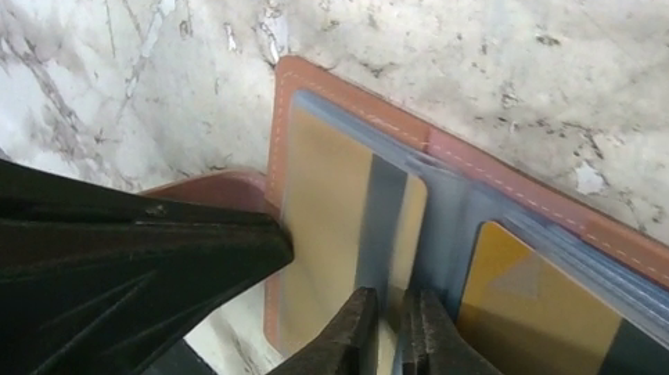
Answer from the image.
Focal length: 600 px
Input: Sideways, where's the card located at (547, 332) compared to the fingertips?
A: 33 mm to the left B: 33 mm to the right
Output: B
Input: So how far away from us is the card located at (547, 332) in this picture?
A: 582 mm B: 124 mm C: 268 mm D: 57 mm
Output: B
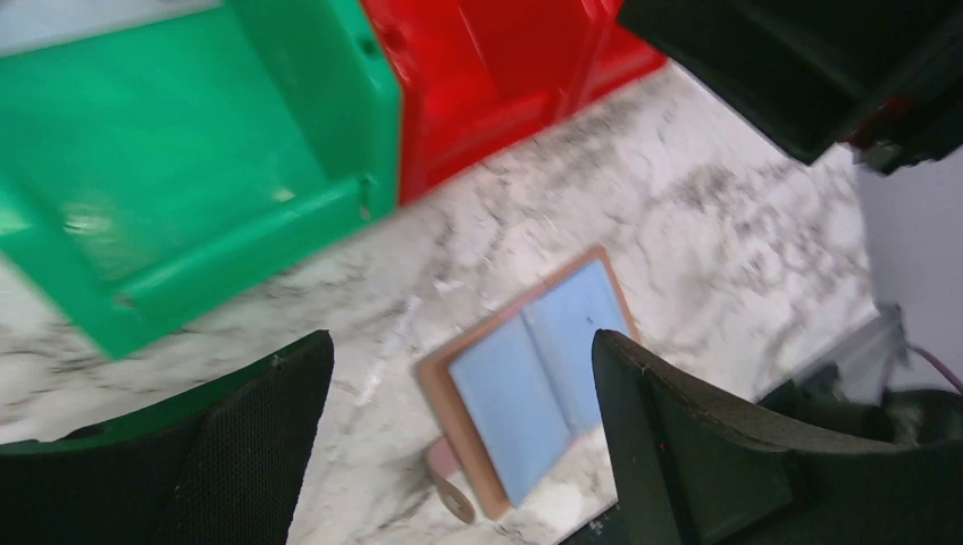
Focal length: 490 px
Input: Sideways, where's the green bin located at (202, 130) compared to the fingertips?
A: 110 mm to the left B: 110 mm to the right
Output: A
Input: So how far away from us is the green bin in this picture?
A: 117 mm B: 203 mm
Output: B
